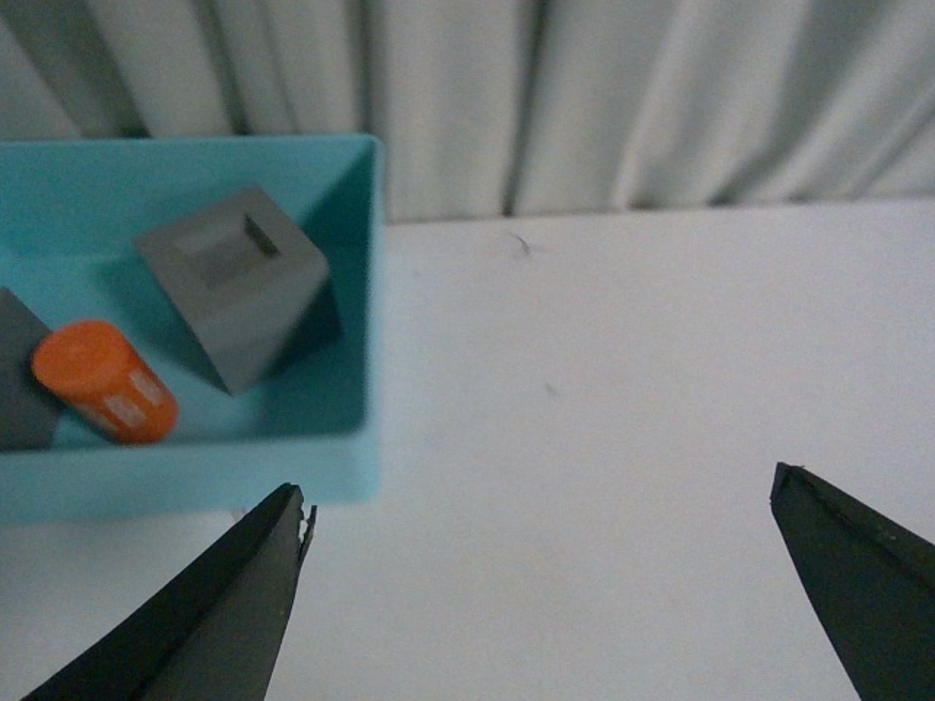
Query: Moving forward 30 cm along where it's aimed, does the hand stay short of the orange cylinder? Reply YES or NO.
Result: NO.
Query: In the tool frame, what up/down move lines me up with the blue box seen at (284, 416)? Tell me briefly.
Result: It's 16.0 cm down.
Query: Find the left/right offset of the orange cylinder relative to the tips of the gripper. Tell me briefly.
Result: Roughly 21.8 cm to the left.
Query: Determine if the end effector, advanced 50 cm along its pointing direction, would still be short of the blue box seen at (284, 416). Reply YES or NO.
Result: NO.
